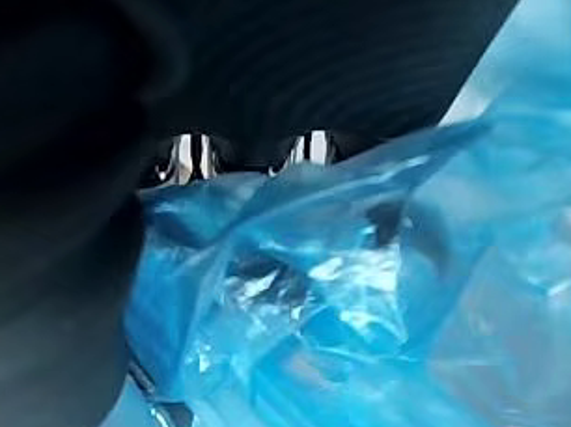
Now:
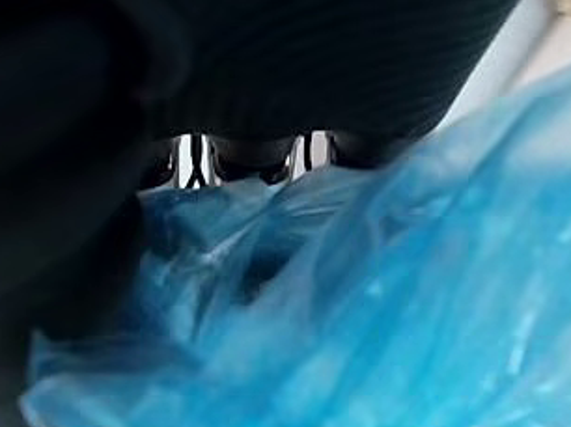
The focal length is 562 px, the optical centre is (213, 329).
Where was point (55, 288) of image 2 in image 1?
on the gripper
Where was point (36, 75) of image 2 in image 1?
on the gripper
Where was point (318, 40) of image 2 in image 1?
on the gripper
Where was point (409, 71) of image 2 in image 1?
on the gripper
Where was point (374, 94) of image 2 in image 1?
on the gripper
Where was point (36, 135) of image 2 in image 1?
on the gripper
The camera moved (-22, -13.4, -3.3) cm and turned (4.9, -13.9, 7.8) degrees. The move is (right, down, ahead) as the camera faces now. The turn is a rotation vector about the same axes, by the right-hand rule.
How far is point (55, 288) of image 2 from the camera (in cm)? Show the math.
Same point in image 1: it moves with the camera, so can't triangulate
Depth ≈ 7.0 cm
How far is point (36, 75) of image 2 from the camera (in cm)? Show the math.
Same point in image 1: it moves with the camera, so can't triangulate
Depth ≈ 4.6 cm
